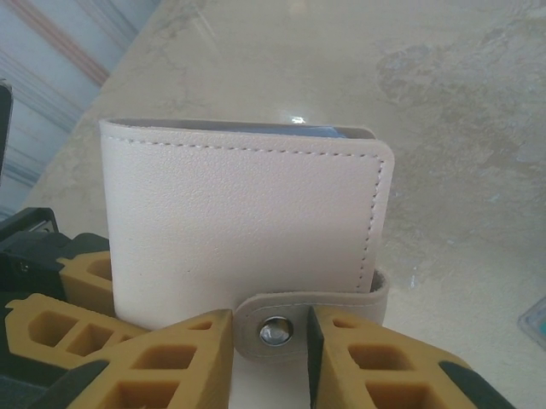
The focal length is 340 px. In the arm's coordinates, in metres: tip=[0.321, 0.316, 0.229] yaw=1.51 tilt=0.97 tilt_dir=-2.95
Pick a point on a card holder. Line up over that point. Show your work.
Card holder: pixel (243, 226)
Spot straight below the gripper: (273, 323)
Error right in the picture ≈ 0.001 m
Error up in the picture ≈ 0.021 m
Picture right, in the arm's axes = (cos(yaw), sin(yaw)) = (cos(1.51), sin(1.51)) = (0.061, 0.998)
Picture up, in the arm's axes = (-sin(yaw), cos(yaw)) = (-0.998, 0.061)
Move = error right * picture right + error up * picture up = 0.001 * (0.061, 0.998) + 0.021 * (-0.998, 0.061) = (-0.021, 0.002) m
New position = tip + move = (0.321, 0.316) + (-0.021, 0.002) = (0.300, 0.318) m
Distance to move = sqrt((-0.021)^2 + 0.002^2) = 0.021 m
Lined up to begin with (within 0.02 m)? 0.021 >= 0.02, so no
